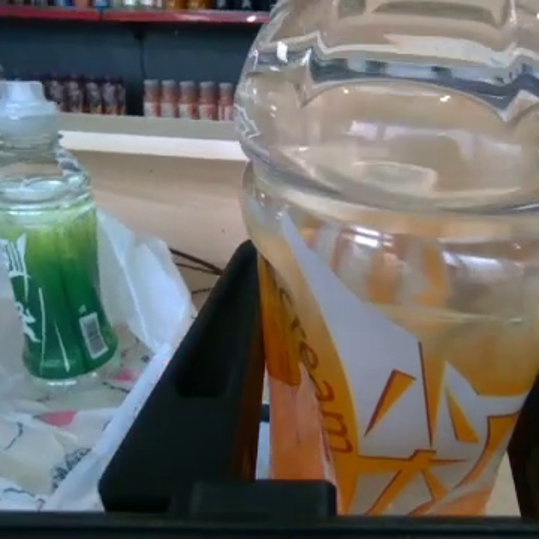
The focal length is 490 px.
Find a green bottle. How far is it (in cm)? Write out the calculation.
Pixel: (45, 240)
Opposite edges: (11, 80), (82, 374)
Apparent size = √((82 − 11)² + (374 − 80)²) = 302 px
Physical size ≈ 22.1 cm
Depth = focal length × physical size / apparent size = 490 × 22.1 / 302 = 35.9 cm
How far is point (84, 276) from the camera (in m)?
0.379
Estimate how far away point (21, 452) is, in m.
0.339
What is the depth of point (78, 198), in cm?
35.6
